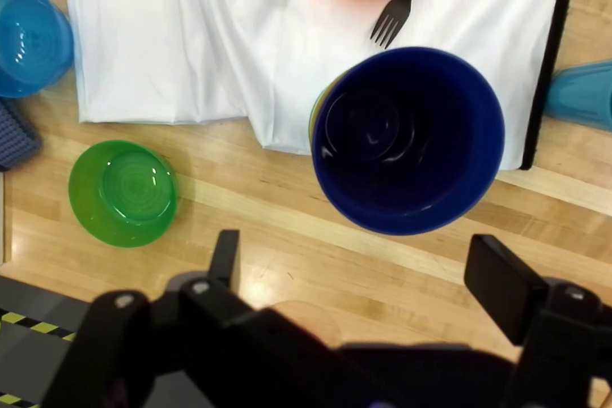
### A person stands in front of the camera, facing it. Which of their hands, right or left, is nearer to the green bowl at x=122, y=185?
right

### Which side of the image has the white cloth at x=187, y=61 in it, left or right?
left

